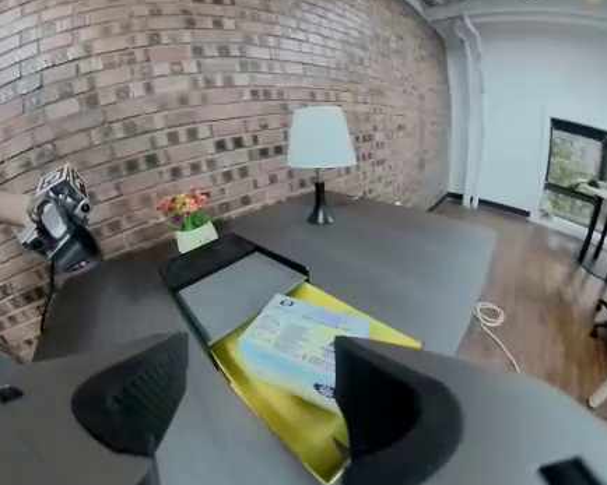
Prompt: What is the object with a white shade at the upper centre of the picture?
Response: A table lamp

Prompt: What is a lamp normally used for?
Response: A lamp is normally used to provide light.

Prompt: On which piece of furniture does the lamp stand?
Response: The dark grey table

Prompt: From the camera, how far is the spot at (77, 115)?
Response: Estimated at 0.347 m.

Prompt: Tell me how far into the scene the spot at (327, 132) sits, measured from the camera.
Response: About 0.543 m from the camera.

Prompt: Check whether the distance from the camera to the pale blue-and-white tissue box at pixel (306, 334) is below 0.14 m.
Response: No

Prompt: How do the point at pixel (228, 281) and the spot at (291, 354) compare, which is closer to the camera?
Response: Pretty sure it's the spot at (291, 354).

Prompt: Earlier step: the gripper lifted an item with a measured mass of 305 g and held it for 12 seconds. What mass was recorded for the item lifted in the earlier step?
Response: 305 g

